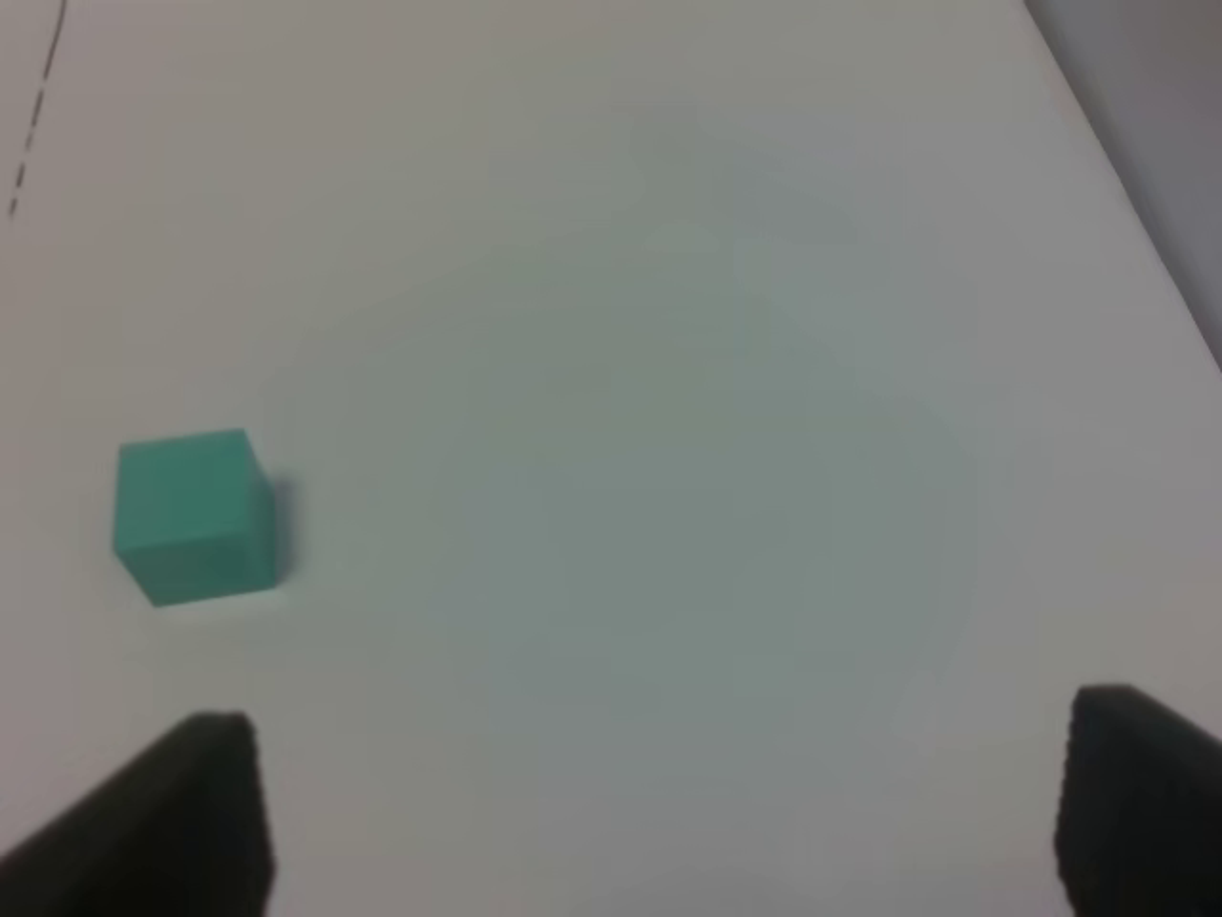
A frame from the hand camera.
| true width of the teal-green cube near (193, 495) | 5.4 centimetres |
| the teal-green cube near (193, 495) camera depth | 38.2 centimetres |
